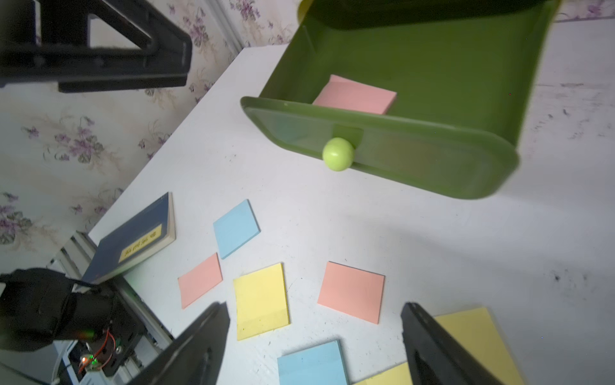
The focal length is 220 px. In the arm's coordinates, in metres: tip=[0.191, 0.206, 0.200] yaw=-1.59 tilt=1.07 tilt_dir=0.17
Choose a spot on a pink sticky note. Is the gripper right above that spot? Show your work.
Pink sticky note: at (351, 290)
Where the gripper would land: (365, 331)
Offset right in the image ≈ -0.012 m
Offset up in the image ≈ 0.042 m
Image right, in the arm's axes = (cos(yaw), sin(yaw)) = (cos(-1.59), sin(-1.59)) = (-0.019, -1.000)
Image up, in the arm's axes = (-sin(yaw), cos(yaw)) = (1.000, -0.019)
Move = offset right × image right + offset up × image up = -0.012 × (-0.019, -1.000) + 0.042 × (1.000, -0.019) = (0.042, 0.011) m
Goal = tip + move = (0.191, 0.206) + (0.042, 0.011) = (0.233, 0.217) m
Length of the move = √(0.042² + 0.011²) = 0.043 m
Lined up (within 0.02 m)? 0.043 ≥ 0.02, so no
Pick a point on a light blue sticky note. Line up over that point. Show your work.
Light blue sticky note: at (235, 227)
Where the gripper would land: (365, 331)
Offset right in the image ≈ -0.206 m
Offset up in the image ≈ 0.147 m
Image right, in the arm's axes = (cos(yaw), sin(yaw)) = (cos(-1.59), sin(-1.59)) = (-0.019, -1.000)
Image up, in the arm's axes = (-sin(yaw), cos(yaw)) = (1.000, -0.019)
Move = offset right × image right + offset up × image up = -0.206 × (-0.019, -1.000) + 0.147 × (1.000, -0.019) = (0.151, 0.203) m
Goal = tip + move = (0.191, 0.206) + (0.151, 0.203) = (0.342, 0.409) m
Length of the move = √(0.151² + 0.203²) = 0.253 m
Lined up already (within 0.02 m)? 0.253 ≥ 0.02, so no
